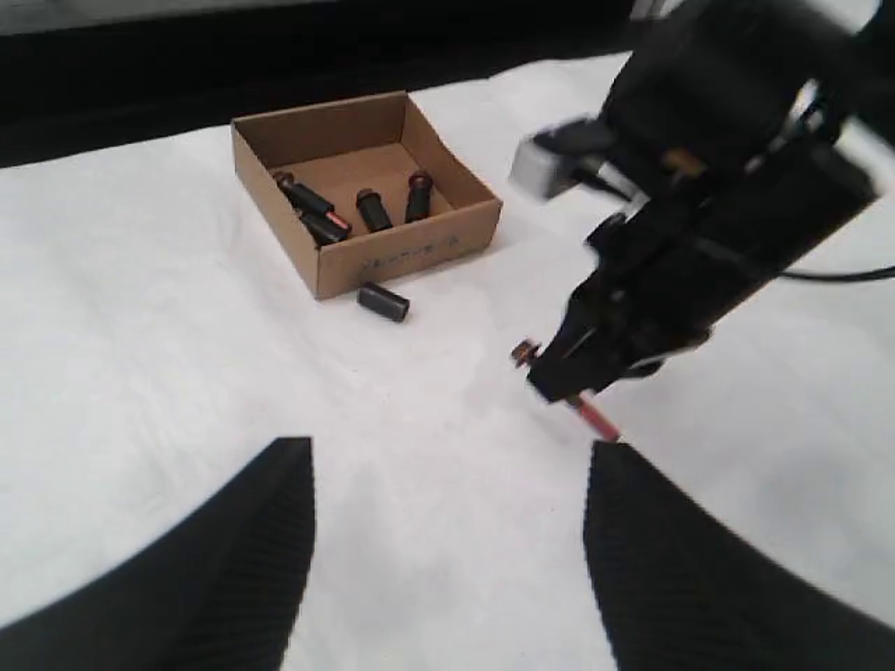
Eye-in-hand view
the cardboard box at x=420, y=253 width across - 15 cm
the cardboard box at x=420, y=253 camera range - 50 cm
